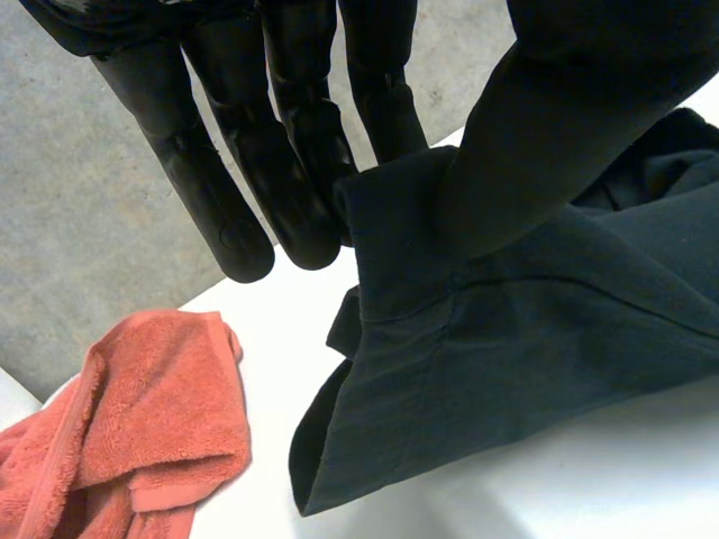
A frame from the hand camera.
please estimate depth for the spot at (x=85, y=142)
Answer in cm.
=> 57.6 cm
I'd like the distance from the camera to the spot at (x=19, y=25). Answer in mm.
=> 520 mm
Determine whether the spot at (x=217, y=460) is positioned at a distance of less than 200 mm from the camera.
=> no
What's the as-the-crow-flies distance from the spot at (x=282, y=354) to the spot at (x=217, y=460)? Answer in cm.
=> 13.1 cm
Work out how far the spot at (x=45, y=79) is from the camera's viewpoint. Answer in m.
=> 0.542 m
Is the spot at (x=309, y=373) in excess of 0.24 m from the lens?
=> yes
